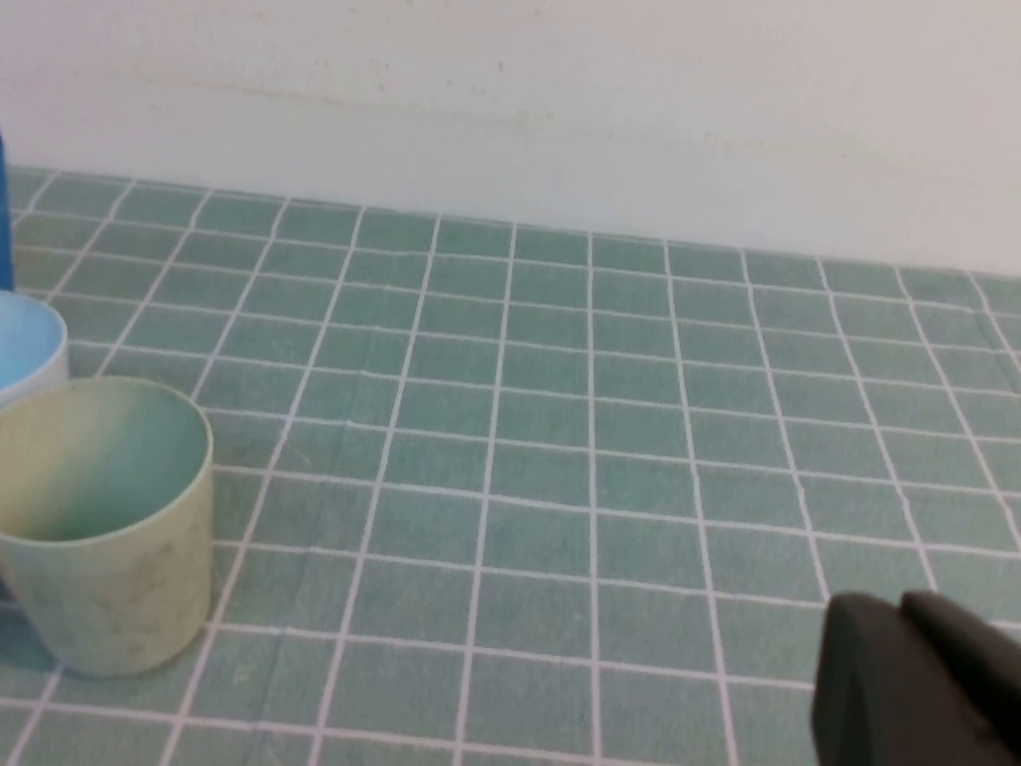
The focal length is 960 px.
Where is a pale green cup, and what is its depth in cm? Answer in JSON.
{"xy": [101, 521], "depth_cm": 37.9}
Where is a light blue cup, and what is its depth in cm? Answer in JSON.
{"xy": [24, 345], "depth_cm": 39.2}
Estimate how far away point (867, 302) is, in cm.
61.6
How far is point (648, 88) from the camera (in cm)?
58.6
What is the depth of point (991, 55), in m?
0.560
